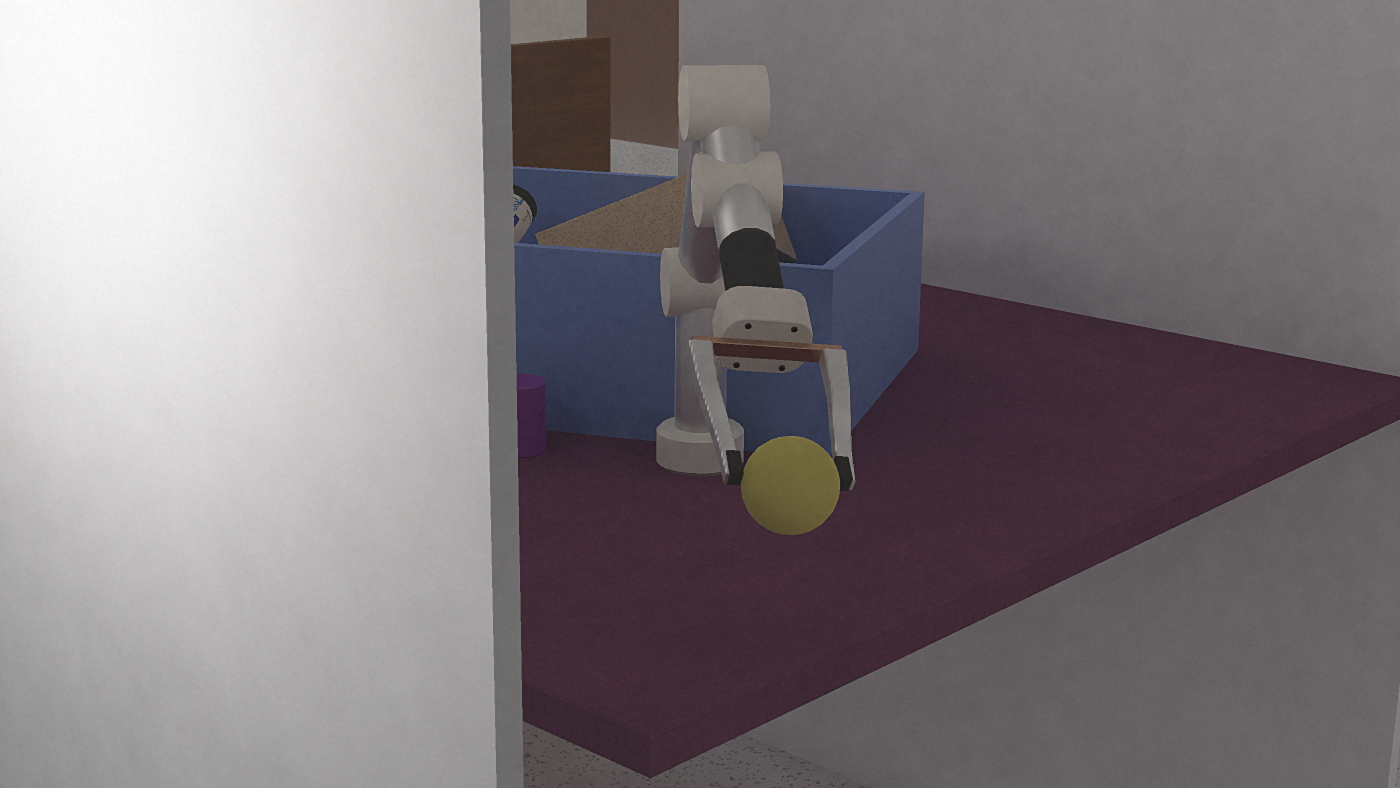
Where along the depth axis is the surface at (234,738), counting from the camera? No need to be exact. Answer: I'd say 1.3 meters.
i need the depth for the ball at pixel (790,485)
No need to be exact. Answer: Approximately 1.3 meters.
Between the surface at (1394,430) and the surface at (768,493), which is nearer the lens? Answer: Should be the surface at (768,493).
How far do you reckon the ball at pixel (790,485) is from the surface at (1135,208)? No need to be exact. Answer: Just about 1.0 meters.
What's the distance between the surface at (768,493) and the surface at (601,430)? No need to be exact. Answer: It comes to 0.5 meters.
